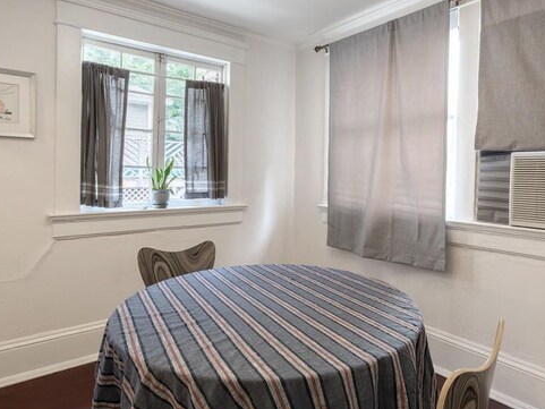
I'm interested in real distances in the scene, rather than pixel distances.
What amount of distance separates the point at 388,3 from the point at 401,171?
1185mm

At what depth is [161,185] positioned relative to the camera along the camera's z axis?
262 cm

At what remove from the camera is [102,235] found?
240 centimetres

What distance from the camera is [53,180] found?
7.17 feet

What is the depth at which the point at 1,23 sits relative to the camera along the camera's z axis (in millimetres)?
1936

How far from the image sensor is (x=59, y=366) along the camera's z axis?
7.46 feet

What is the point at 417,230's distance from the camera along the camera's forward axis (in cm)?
237

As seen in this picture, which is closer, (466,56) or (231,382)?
(231,382)

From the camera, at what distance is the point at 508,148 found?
1.96 metres

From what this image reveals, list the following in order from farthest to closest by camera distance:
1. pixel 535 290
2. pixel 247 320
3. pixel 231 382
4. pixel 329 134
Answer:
pixel 329 134, pixel 535 290, pixel 247 320, pixel 231 382

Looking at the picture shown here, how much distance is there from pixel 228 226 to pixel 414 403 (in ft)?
6.83

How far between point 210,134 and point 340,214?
3.99ft

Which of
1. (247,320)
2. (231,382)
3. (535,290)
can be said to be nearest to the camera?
(231,382)

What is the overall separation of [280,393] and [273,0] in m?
2.39

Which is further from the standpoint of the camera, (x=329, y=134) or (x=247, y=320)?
(x=329, y=134)

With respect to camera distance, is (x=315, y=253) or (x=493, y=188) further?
(x=315, y=253)

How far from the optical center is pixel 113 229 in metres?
2.43

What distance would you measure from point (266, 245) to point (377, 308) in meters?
1.96

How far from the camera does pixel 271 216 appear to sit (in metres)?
3.30

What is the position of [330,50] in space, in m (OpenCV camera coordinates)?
(0.47, -1.26, 2.88)

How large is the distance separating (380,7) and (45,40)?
2229mm

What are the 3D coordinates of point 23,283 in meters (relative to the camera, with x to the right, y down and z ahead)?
(-1.49, 0.47, 2.14)

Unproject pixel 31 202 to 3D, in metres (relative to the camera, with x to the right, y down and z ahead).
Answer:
(-1.45, -0.02, 2.12)
